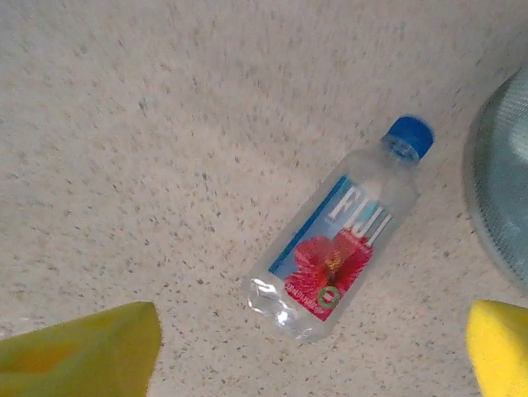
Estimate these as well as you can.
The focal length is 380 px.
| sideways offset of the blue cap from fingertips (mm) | right: 71 |
